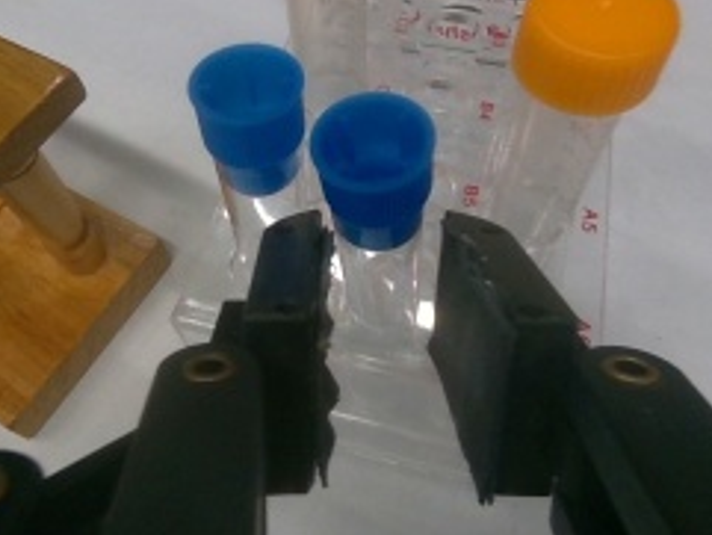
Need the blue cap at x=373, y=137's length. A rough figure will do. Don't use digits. eighteen millimetres
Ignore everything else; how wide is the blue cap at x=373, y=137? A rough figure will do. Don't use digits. twelve millimetres
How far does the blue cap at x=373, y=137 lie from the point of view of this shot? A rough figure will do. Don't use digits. seventy-one millimetres
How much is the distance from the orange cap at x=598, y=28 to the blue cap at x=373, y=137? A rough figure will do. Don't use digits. thirty-nine millimetres
